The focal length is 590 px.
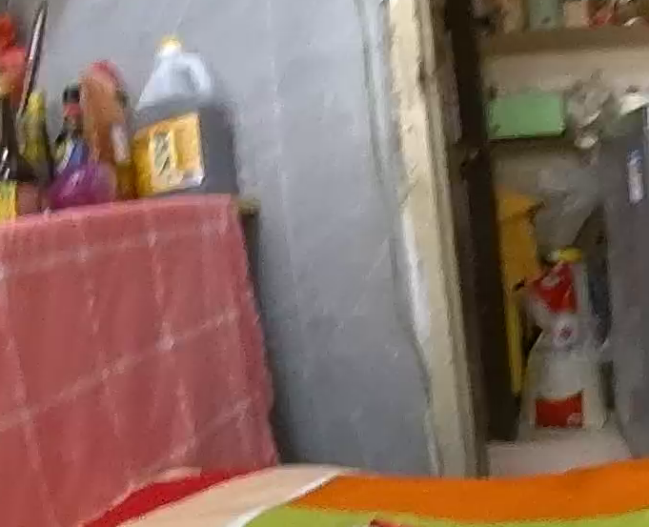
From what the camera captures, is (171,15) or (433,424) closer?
(433,424)

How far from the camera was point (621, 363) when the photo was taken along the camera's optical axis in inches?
51.98

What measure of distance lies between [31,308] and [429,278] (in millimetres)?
496

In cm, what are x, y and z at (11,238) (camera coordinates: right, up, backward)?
(-24.8, 3.0, -41.6)

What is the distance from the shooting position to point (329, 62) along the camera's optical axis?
763mm

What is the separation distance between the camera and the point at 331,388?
31.90 inches

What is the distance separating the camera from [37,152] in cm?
83.1

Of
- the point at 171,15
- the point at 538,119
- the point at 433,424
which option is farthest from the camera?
the point at 538,119

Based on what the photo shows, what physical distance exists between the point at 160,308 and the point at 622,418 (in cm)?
122.6

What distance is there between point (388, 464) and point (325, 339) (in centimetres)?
20.0

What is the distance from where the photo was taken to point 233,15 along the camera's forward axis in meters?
0.80

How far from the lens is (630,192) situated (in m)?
1.10

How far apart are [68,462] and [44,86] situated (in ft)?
2.52

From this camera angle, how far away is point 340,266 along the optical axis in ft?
2.58

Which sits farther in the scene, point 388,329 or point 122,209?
point 388,329

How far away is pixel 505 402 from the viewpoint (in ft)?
5.04

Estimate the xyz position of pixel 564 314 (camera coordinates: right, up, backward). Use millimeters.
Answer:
(658, -129, -1516)

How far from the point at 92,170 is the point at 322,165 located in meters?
0.30

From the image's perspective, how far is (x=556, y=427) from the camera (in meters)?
1.53

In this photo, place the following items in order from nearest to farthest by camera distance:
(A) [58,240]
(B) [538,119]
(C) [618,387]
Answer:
1. (A) [58,240]
2. (C) [618,387]
3. (B) [538,119]

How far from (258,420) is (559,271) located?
1.12 meters

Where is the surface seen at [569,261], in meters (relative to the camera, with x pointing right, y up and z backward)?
(0.689, 0.019, -1.568)

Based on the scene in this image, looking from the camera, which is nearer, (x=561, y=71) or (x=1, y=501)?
(x=1, y=501)
